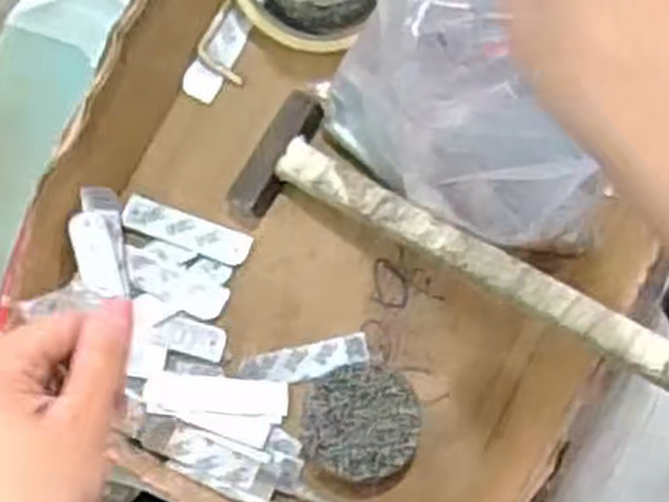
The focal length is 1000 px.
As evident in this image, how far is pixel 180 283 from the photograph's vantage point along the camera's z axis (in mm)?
505

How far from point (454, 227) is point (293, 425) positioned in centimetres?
12.9

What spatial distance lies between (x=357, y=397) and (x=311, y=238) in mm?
85

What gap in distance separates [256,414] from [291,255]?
0.08m

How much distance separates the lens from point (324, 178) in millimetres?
488

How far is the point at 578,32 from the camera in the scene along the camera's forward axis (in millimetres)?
294

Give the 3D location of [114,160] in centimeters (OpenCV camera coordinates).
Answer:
(-10.7, -4.4, 50.5)

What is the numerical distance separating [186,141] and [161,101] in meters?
0.02

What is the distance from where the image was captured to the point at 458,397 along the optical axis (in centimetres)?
50.1

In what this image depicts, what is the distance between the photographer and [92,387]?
1.198ft

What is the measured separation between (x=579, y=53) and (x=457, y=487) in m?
0.27

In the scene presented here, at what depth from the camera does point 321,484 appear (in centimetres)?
49.6

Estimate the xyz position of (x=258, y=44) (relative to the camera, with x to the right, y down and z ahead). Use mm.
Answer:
(-38, -105, 527)

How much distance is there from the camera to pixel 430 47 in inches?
18.49

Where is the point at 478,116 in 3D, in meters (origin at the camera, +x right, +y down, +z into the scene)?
(0.068, -0.063, 0.469)

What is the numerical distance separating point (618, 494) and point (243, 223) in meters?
0.33

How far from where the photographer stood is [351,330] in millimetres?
509

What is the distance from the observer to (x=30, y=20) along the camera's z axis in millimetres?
531
